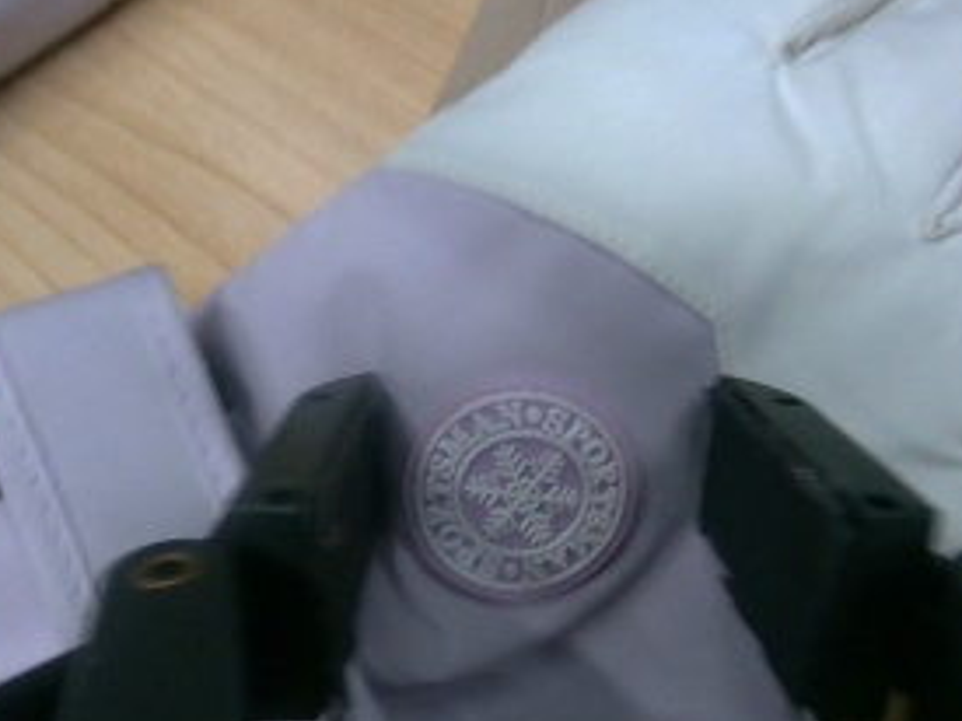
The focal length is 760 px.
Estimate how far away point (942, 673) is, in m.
0.062
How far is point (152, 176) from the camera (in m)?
0.155
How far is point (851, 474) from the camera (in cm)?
7.0
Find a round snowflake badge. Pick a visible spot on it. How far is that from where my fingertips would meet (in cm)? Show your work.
Where the fingertips would meet: pixel (527, 449), depth: about 11.2 cm
Round snowflake badge: pixel (522, 477), depth: about 8.9 cm
Ahead = object depth - fingertip depth = 8.9 - 11.2 = -2.3 cm
Right of the fingertips: about -0.2 cm
Down from the fingertips: about 0.2 cm
Straight-line distance = sqrt(ahead^2 + right^2 + down^2) = sqrt((-2.3)^2 + (-0.2)^2 + 0.2^2) = 2.3 cm
